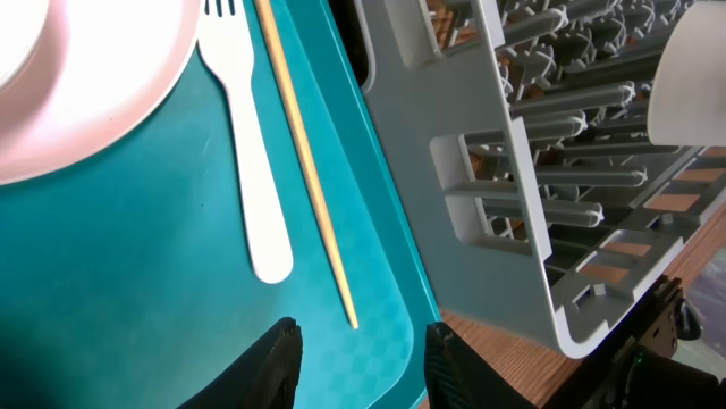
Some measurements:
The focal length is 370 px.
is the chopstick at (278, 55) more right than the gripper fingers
nope

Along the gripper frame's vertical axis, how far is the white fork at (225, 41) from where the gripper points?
up: 65 mm

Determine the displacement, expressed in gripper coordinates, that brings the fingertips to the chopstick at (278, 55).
left: 44 mm, then up: 58 mm, then forward: 136 mm

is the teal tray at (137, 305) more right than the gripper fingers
nope

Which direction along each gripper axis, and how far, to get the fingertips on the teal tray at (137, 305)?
left: 107 mm, then down: 47 mm, then forward: 64 mm

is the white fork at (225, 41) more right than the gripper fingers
nope

